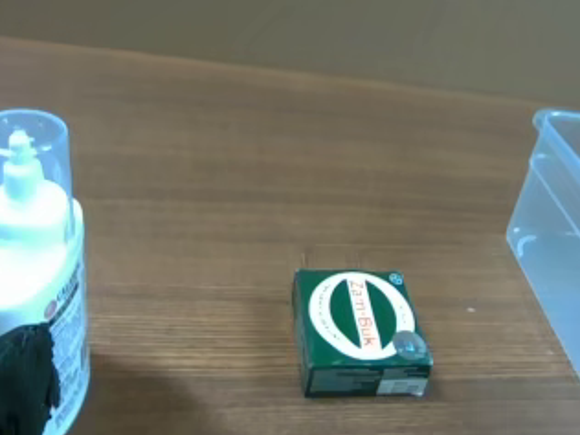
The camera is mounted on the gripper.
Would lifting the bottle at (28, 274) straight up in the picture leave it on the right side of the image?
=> No
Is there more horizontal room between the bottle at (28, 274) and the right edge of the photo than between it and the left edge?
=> Yes
